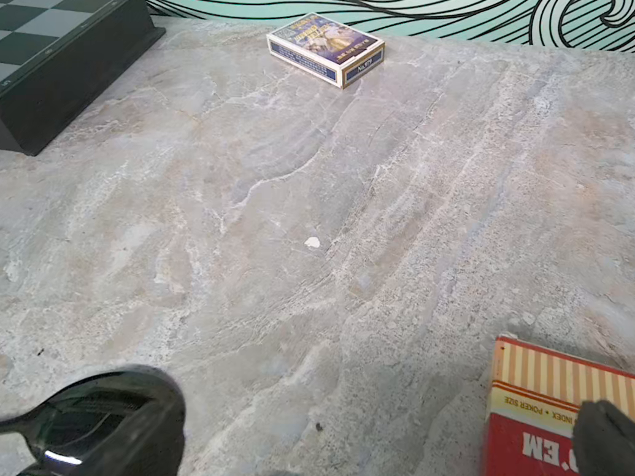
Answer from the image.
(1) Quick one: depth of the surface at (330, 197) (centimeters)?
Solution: 26.4 centimeters
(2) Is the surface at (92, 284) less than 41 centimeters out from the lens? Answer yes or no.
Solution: yes
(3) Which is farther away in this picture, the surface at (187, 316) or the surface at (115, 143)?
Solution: the surface at (115, 143)
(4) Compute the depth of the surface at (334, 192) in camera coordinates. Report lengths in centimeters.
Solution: 26.6 centimeters
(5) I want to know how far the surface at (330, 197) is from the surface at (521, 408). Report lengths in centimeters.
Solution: 15.1 centimeters
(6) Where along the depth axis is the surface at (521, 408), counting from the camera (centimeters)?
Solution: 16.5 centimeters
